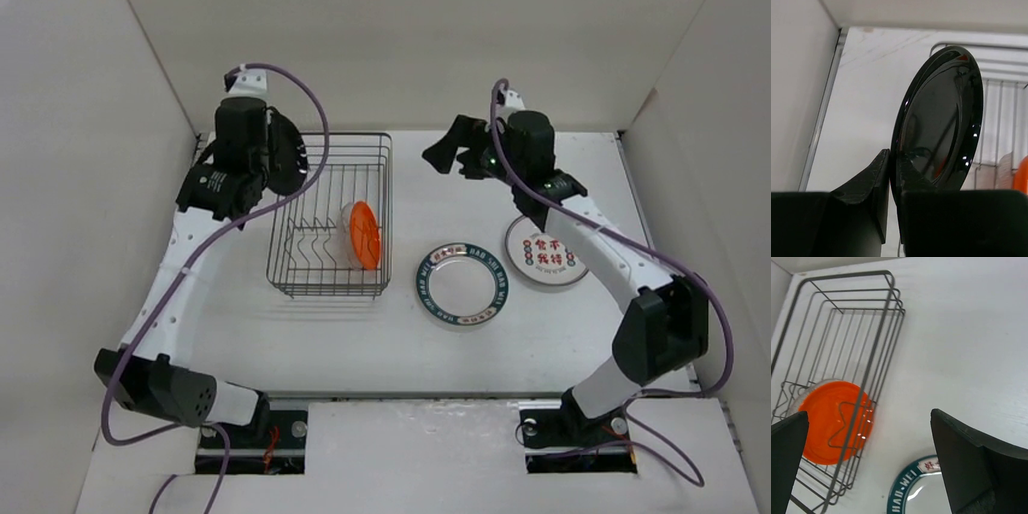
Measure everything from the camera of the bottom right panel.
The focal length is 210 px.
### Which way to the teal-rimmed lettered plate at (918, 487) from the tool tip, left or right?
right

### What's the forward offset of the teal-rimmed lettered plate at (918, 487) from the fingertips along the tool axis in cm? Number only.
1.4

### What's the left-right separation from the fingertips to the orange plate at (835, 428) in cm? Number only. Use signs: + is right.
-6.6

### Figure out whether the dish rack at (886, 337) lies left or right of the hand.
right

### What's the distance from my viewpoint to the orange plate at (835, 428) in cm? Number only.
36.9

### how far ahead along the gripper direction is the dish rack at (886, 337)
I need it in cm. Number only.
28.6

